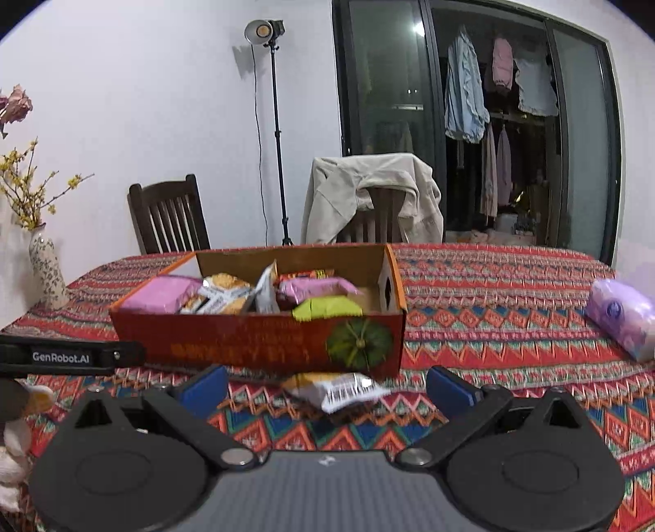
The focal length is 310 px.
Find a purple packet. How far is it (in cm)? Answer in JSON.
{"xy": [299, 289], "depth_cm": 29.1}
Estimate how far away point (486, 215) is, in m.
2.836
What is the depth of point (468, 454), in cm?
5.3
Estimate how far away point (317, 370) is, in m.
0.278
